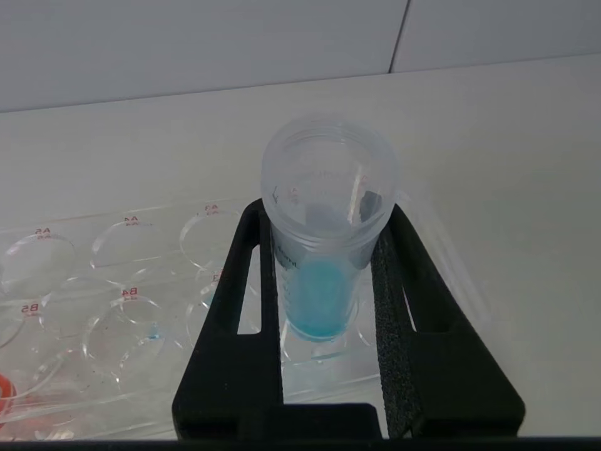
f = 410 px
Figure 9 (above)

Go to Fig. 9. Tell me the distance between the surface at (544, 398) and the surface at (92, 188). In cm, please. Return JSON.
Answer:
{"result_cm": 31.0}
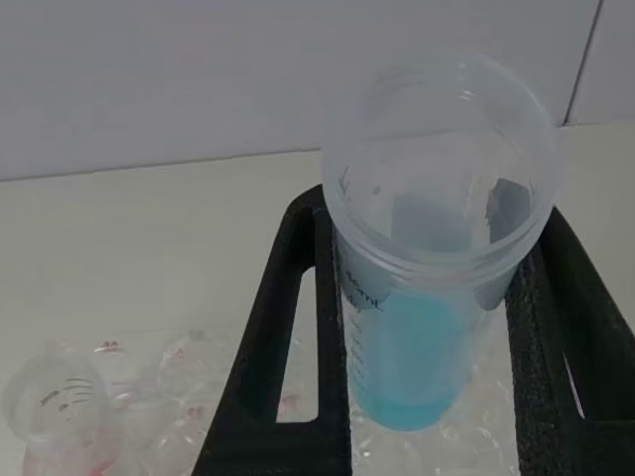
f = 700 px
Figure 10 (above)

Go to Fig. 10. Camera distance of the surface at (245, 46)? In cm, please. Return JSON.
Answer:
{"result_cm": 41.9}
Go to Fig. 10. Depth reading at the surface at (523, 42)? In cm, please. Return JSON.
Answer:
{"result_cm": 43.7}
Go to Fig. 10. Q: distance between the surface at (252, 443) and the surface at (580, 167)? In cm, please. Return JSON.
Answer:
{"result_cm": 44.0}
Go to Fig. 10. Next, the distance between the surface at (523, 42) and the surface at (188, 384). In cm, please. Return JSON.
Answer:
{"result_cm": 29.2}
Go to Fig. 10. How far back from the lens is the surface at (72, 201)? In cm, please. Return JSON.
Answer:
{"result_cm": 46.6}
